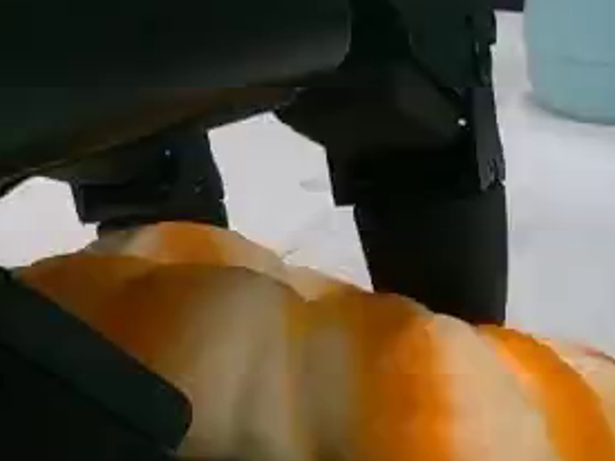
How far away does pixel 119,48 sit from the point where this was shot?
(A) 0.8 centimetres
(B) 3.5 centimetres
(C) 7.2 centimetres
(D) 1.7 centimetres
C
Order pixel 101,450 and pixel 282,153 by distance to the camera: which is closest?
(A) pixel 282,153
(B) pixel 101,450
B
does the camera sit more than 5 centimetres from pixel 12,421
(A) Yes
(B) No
A
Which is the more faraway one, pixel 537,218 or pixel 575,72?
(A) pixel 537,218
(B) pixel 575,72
B
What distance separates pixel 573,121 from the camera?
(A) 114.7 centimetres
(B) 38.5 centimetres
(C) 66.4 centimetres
B
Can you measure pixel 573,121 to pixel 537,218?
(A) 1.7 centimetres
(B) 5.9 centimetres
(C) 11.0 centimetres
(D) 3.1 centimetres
C
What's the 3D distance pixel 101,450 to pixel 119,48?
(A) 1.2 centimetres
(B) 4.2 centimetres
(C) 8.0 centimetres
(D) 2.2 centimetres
B
